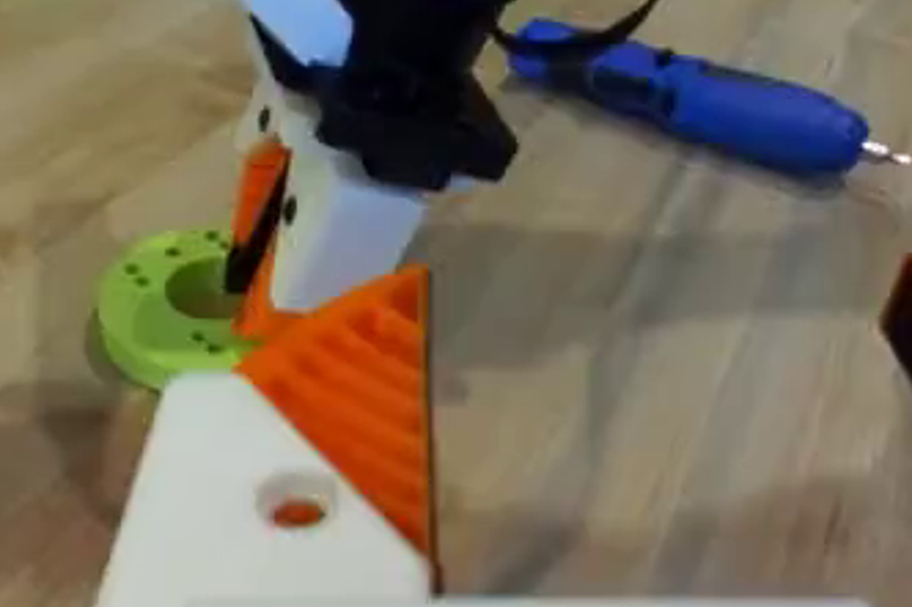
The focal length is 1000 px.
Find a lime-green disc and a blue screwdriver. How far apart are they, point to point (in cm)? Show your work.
Lime-green disc: pixel (168, 308), depth ≈ 38.6 cm
Blue screwdriver: pixel (773, 122), depth ≈ 53.4 cm
Offset across the image ≈ 29.9 cm
Depth offset = 53.4 - 38.6 = 14.8 cm
Straight-line distance = √(offset across the image² + depth offset²) = √(29.9² + 14.8²) = 33.4 cm
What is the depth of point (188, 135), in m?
0.519
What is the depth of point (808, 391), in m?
0.421
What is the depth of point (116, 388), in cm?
37.7
